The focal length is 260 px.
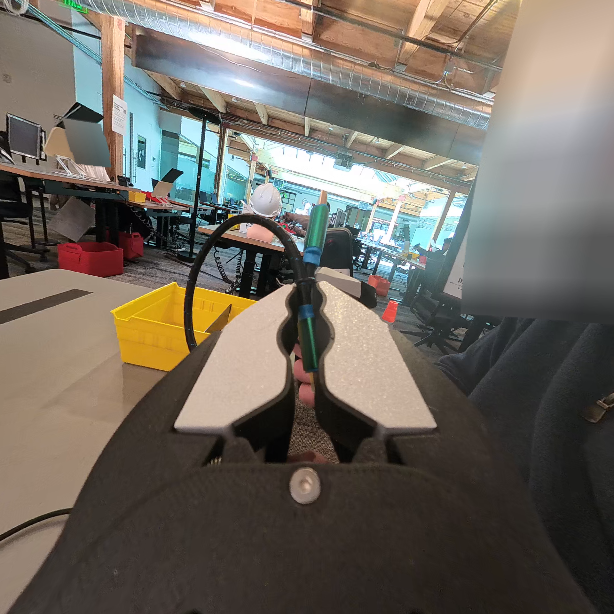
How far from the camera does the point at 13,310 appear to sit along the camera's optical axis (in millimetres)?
542

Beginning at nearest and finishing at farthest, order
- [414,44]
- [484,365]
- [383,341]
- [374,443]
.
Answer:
[374,443] → [383,341] → [484,365] → [414,44]

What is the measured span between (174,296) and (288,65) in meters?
3.860

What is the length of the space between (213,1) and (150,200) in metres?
2.425

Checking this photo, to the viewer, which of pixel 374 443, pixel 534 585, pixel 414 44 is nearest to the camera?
pixel 534 585

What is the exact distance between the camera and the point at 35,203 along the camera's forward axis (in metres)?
4.267

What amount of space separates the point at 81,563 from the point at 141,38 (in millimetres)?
5550

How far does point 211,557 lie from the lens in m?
0.041

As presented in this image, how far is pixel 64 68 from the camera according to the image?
476.6 cm

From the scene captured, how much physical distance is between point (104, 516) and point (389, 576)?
0.051 meters

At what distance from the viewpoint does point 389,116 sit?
145.63 inches

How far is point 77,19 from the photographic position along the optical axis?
4.592 m

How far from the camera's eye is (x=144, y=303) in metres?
0.506

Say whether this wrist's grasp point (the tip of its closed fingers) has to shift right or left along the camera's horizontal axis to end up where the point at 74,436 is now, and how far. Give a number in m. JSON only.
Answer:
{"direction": "left", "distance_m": 0.295}

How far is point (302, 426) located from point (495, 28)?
177.11 inches

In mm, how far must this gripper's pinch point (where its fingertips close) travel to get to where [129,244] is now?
3799

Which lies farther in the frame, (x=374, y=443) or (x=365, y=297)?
(x=365, y=297)

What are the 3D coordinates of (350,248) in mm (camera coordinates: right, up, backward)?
(51, 68, -301)

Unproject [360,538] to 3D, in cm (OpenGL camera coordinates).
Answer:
(0.9, -3.8, -4.3)

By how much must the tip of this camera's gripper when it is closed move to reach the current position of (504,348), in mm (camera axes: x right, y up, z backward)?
(246, -62, -179)

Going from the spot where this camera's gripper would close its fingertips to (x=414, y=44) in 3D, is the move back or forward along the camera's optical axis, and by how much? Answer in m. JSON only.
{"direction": "forward", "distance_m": 2.698}

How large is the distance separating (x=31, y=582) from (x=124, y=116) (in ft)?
17.410

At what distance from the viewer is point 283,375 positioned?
0.076 metres

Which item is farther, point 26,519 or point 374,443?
point 26,519

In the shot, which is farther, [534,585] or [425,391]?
[425,391]

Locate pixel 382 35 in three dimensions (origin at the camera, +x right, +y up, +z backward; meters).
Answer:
(0.913, 3.294, -3.124)

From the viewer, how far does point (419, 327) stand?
3405 mm
